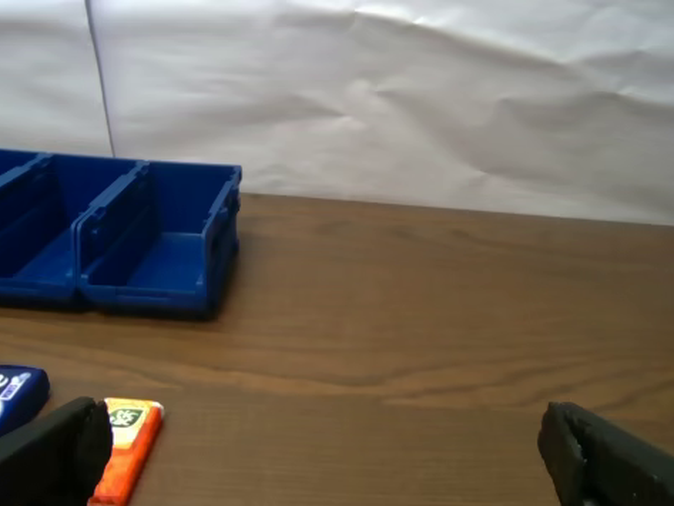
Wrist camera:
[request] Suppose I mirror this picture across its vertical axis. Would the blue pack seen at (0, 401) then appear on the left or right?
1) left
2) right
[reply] 2
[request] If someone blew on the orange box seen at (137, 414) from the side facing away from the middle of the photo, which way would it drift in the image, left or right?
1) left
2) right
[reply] 2
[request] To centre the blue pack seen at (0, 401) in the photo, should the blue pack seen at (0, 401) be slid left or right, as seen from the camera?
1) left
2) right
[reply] 2
